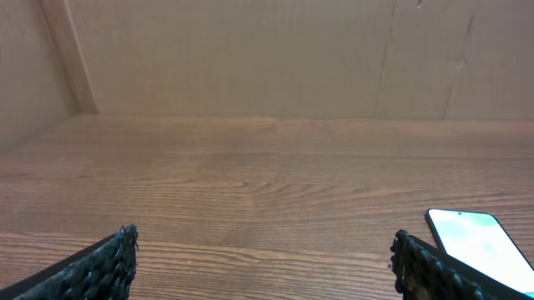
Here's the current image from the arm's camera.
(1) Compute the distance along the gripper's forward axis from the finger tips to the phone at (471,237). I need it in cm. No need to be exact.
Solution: The phone at (471,237): 15 cm.
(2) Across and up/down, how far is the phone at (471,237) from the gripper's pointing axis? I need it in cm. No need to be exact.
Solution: You'd move 23 cm to the right and 14 cm down.
